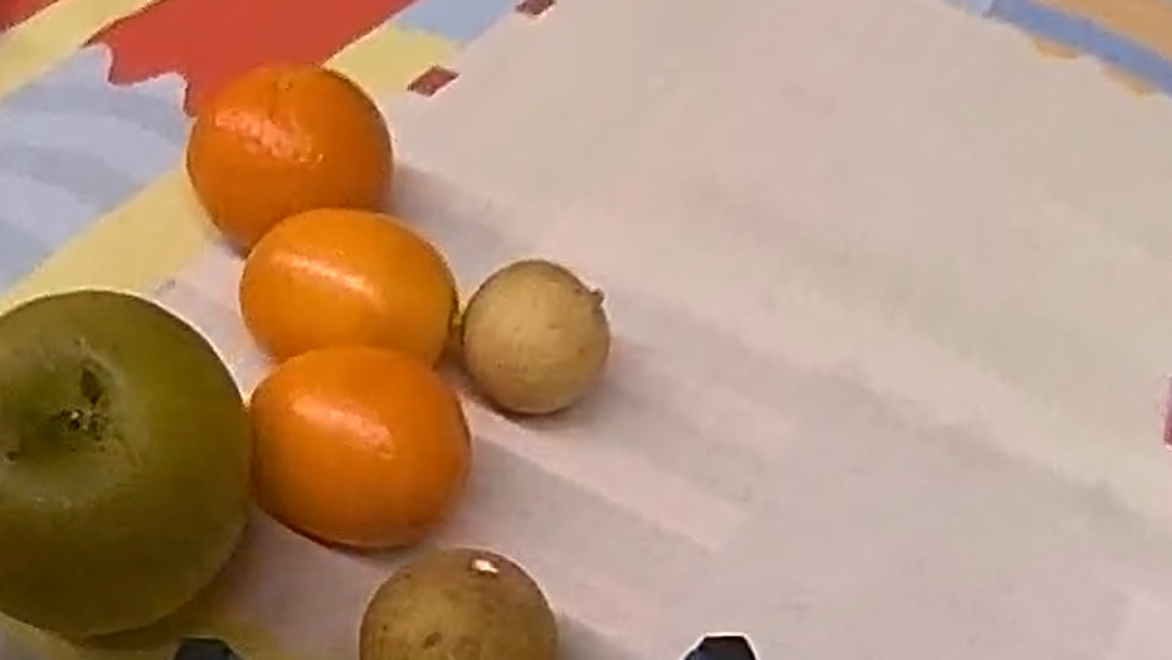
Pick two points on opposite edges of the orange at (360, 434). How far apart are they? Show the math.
Physical size ≈ 3.0 cm
Opposite edges: (360, 346), (360, 548)
Size in the image = 548 − 346 = 202 px
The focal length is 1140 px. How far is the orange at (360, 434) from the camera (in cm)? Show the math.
Distance = focal length × physical size ÷ size in the image = 1140 × 3.0 ÷ 202 = 16.9 cm
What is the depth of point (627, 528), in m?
0.184
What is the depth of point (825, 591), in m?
0.176
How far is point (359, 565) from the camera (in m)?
0.178
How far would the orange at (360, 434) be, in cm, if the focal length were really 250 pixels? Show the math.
Distance = focal length × physical size ÷ size in the image = 250 × 3.0 ÷ 202 = 3.7 cm
